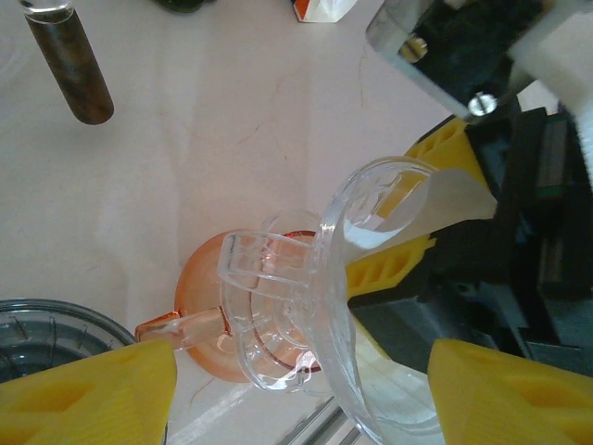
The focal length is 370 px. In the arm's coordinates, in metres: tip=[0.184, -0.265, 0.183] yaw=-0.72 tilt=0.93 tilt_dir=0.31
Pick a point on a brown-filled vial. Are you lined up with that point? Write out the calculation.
Brown-filled vial: pixel (69, 65)
Where the gripper would land if it went straight down: (181, 349)
Gap right in the picture ≈ -0.067 m
Gap up in the picture ≈ 0.130 m
Picture right, in the arm's axes = (cos(yaw), sin(yaw)) = (cos(-0.72), sin(-0.72)) = (0.752, -0.659)
Picture up, in the arm's axes = (-sin(yaw), cos(yaw)) = (0.659, 0.752)
Move = gap right × picture right + gap up × picture up = -0.067 × (0.752, -0.659) + 0.130 × (0.659, 0.752) = (0.035, 0.142) m
New position = tip + move = (0.184, -0.265) + (0.035, 0.142) = (0.219, -0.123) m
Distance to move = √(0.035² + 0.142²) = 0.146 m
Lined up (within 0.02 m)? 0.146 ≥ 0.02, so no
